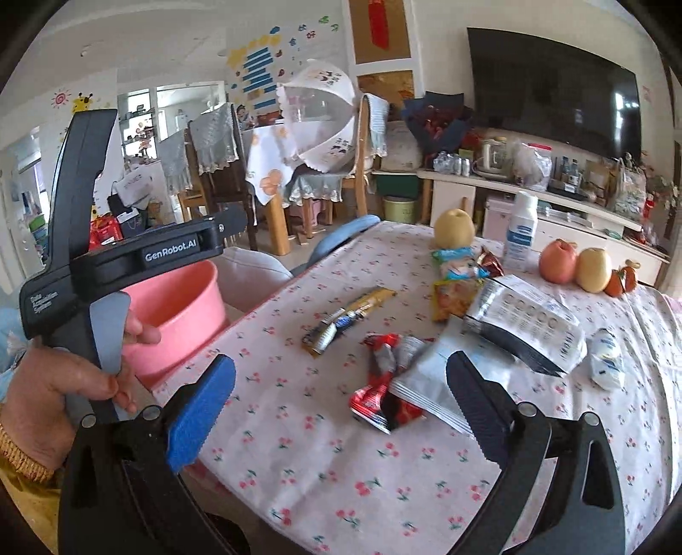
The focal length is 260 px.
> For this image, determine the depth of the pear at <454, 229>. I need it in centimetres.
43.2
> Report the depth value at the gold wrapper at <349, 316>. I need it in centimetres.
29.8
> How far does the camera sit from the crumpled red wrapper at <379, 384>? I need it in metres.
0.205
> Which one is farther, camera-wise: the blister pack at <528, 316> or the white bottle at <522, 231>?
white bottle
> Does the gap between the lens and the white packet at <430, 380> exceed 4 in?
Yes
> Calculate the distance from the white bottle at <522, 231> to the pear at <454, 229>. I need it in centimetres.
12.5
